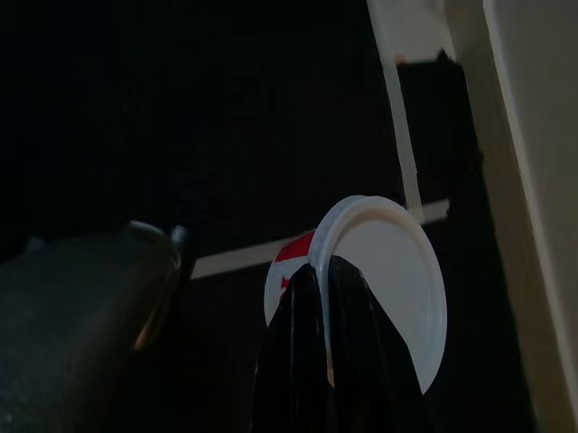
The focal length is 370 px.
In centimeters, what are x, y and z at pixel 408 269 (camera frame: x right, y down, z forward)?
(4.8, 2.3, 14.8)

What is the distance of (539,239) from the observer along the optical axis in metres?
0.629

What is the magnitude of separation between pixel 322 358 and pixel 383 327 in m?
0.016

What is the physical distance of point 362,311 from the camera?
81 mm

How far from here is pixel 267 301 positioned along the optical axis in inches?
6.08

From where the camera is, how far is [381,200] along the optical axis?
0.440ft

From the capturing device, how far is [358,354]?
0.072 m

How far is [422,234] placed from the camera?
0.491 feet

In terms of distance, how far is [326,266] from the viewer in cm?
10.5

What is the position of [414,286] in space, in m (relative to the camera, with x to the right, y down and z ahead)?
(0.051, 0.030, 0.148)

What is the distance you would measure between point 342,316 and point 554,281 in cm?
70.6

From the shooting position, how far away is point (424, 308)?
148 mm

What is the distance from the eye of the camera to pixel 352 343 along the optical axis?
74 millimetres

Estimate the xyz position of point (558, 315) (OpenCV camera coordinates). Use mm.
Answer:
(460, 176, 623)
